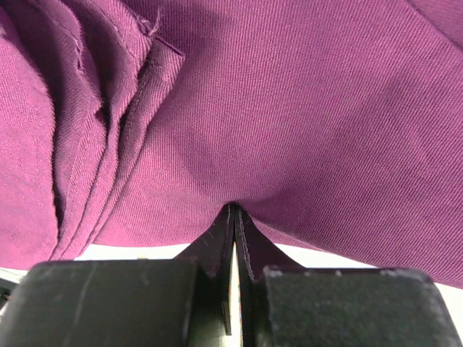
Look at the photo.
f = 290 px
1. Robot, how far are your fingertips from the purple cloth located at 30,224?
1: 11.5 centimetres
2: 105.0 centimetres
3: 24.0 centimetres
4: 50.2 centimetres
1
